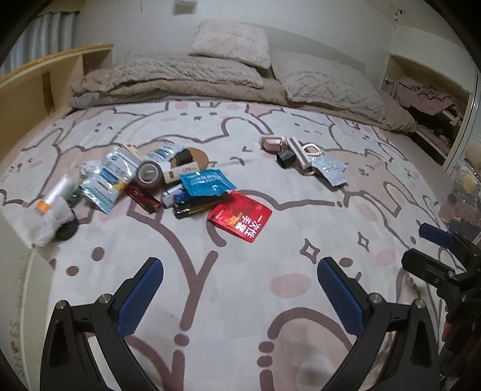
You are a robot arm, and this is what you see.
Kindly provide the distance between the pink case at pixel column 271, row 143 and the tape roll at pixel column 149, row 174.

9.2 in

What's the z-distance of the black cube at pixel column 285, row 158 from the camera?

12.7 in

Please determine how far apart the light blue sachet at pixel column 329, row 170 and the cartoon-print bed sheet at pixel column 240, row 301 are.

10.8 in

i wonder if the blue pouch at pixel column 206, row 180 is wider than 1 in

yes

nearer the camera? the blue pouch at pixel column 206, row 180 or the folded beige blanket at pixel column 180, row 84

the blue pouch

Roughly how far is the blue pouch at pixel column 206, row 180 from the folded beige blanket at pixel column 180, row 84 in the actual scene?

21.6 in

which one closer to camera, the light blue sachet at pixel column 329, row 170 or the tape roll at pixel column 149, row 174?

the tape roll

